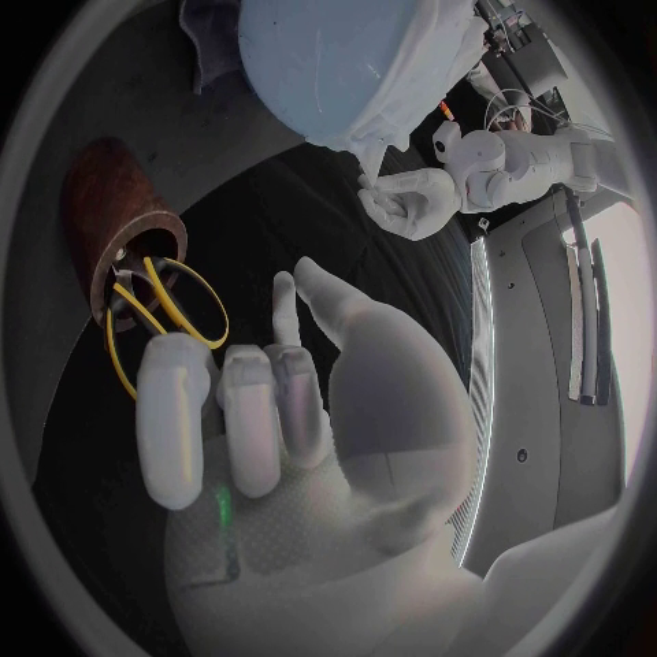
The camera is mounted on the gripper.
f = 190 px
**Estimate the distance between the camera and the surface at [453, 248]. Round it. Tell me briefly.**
Roughly 1.4 m from the viewpoint.

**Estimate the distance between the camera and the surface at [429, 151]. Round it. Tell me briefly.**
Roughly 1.5 m from the viewpoint.

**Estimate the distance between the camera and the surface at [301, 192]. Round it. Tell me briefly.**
Roughly 0.7 m from the viewpoint.

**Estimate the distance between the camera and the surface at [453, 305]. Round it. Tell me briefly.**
Roughly 1.2 m from the viewpoint.

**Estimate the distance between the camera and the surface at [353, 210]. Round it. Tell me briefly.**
Roughly 0.8 m from the viewpoint.

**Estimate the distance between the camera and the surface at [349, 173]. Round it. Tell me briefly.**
Roughly 0.8 m from the viewpoint.

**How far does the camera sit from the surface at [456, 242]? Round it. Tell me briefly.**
It's roughly 1.5 m from the lens.

